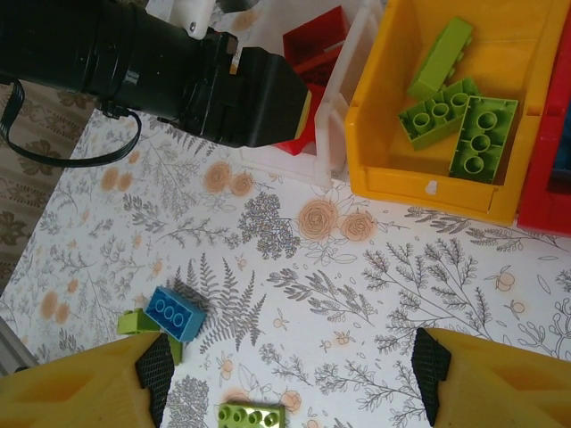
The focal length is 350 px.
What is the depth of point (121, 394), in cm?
6.8
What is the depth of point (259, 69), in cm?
21.3
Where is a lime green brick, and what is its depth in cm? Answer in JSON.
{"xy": [437, 69], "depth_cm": 28.6}
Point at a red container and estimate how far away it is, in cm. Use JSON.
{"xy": [546, 201], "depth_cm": 21.0}
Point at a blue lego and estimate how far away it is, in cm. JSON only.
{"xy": [169, 309], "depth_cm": 36.5}
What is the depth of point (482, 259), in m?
0.259
